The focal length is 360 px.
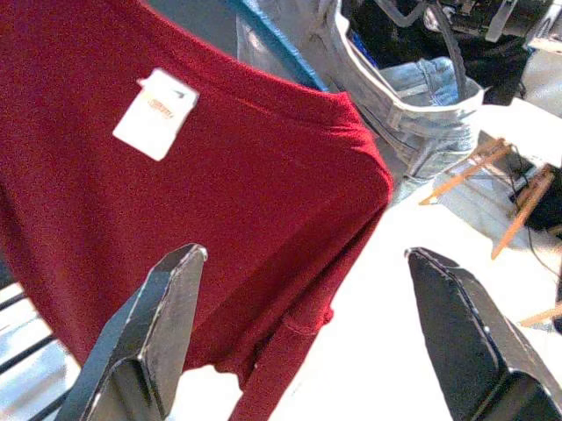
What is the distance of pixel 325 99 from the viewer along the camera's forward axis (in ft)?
0.593

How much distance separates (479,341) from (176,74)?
190 mm

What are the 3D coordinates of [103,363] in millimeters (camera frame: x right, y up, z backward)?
(-33, -29, -66)

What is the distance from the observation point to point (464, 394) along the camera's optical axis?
0.075m

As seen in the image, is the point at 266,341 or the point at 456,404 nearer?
the point at 456,404

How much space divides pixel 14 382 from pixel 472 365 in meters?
0.887

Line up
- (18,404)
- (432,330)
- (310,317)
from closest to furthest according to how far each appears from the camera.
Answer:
(432,330)
(310,317)
(18,404)

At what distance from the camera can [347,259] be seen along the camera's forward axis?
0.243 m

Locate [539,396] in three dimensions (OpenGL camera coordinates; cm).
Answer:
(4.5, -3.3, -6.2)

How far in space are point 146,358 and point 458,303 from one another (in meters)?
0.069

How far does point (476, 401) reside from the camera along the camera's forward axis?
71 millimetres

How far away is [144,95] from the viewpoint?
0.211 meters

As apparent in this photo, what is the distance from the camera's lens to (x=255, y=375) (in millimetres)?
342

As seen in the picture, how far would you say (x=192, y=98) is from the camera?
20.3 cm

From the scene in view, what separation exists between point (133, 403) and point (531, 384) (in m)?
0.075

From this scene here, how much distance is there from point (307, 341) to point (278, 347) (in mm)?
28

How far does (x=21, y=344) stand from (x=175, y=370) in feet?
2.800

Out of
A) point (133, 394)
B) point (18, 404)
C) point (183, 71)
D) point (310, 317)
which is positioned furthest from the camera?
point (18, 404)

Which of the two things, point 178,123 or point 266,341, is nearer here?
point 178,123

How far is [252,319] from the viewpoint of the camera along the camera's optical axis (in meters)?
0.306

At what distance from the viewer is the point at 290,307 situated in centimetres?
28.5

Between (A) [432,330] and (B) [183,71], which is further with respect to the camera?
(B) [183,71]

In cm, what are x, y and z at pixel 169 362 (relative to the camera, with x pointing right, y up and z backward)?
(-2.5, -3.5, -7.9)
